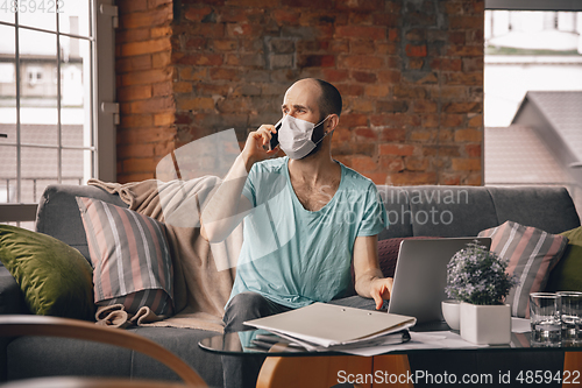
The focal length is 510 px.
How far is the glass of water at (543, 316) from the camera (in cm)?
107.8
